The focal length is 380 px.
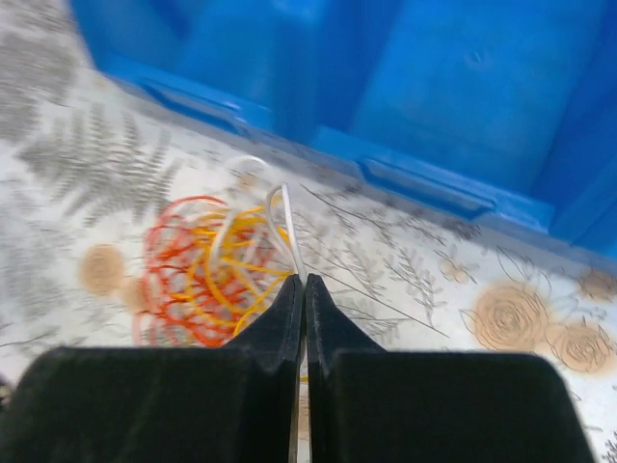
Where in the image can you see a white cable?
(289, 227)

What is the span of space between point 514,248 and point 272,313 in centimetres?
19.1

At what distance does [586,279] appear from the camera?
8.76 inches

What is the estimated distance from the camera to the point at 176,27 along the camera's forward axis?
0.945ft

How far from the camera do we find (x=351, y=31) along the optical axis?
199 mm

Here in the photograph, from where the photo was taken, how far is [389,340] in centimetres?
24.0

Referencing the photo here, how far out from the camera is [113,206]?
29.6 centimetres

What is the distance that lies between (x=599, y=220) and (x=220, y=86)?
256mm

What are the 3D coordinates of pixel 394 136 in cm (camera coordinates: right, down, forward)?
(5.8, -6.7, 25.7)

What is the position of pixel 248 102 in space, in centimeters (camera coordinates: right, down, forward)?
(-3.6, -7.8, 22.2)

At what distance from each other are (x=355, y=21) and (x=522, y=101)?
125 millimetres

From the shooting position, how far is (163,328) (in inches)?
10.71

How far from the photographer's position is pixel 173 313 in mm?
272

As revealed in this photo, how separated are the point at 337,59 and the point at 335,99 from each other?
0.024m

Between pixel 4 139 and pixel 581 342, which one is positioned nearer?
pixel 581 342

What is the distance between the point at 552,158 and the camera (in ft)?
0.726

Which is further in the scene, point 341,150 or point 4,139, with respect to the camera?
point 4,139

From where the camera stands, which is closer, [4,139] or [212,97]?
[212,97]
